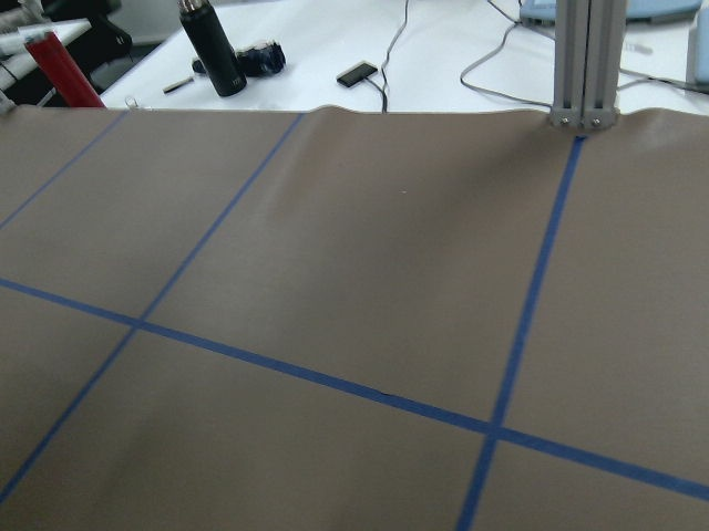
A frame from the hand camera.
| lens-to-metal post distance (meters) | 0.52 |
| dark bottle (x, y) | (212, 50) |
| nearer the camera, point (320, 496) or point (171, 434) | point (320, 496) |
